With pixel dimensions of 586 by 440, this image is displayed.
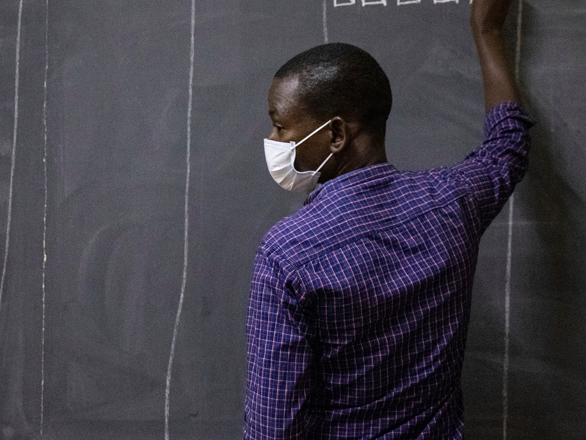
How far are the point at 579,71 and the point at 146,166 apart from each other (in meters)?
1.23

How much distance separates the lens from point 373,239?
3.66 feet

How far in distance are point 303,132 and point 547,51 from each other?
0.88 m

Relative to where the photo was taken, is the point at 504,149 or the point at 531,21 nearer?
the point at 504,149

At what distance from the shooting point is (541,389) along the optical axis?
5.51 feet

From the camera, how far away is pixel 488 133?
1.45m

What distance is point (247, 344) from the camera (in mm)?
1257

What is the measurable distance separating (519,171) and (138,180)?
1032 mm

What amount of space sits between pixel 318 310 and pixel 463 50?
99 centimetres

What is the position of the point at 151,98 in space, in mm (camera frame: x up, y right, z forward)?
(342, -397, 1816)

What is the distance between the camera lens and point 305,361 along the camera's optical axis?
3.52 ft

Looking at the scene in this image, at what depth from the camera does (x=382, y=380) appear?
1.12 meters

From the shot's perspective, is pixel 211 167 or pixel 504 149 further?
pixel 211 167

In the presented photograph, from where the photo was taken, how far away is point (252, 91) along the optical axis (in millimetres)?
1781

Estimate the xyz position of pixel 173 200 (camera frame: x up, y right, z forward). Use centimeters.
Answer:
(6, -33, 180)

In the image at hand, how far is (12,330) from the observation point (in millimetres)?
1844

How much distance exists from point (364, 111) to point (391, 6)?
0.66 meters

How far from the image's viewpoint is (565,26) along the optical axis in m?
1.70

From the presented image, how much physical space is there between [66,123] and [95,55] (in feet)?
0.69

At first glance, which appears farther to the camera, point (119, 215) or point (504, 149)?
point (119, 215)

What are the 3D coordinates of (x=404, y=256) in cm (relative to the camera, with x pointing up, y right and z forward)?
(-7, 20, 113)
